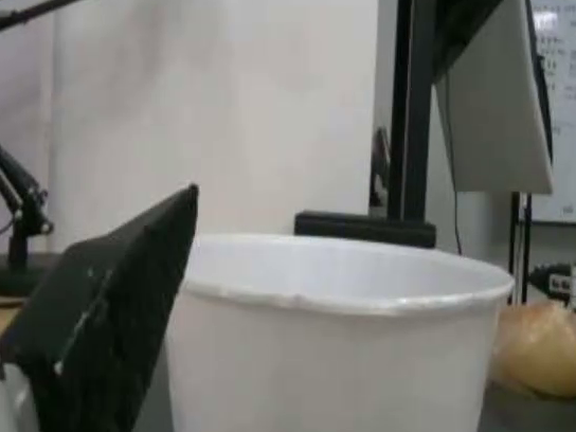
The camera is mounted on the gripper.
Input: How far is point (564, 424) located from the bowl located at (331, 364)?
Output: 249 mm
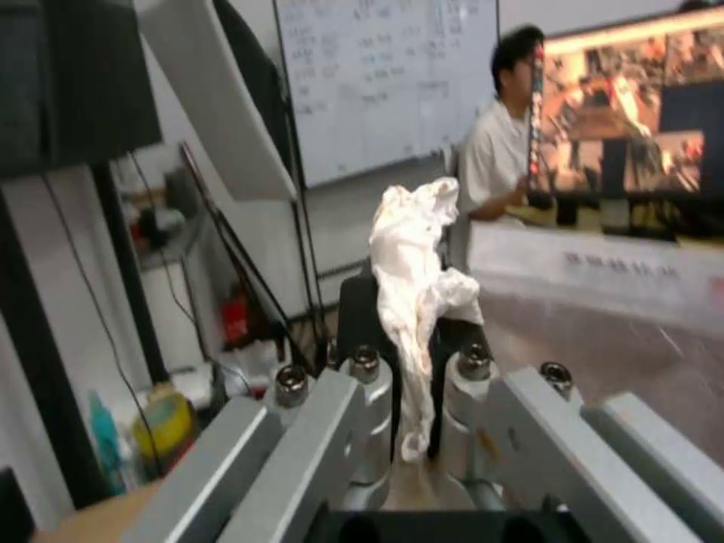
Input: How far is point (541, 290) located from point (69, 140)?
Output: 753 mm
